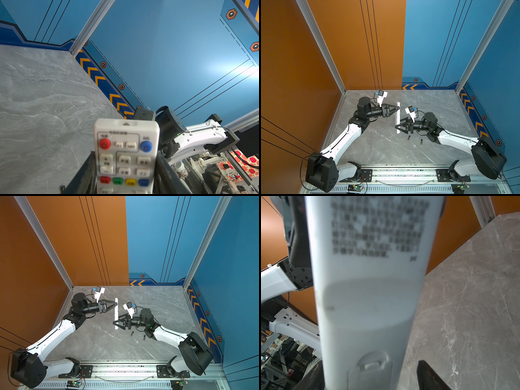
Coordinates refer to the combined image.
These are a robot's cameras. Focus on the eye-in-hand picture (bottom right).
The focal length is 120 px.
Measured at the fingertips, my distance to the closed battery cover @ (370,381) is 1.2 in.
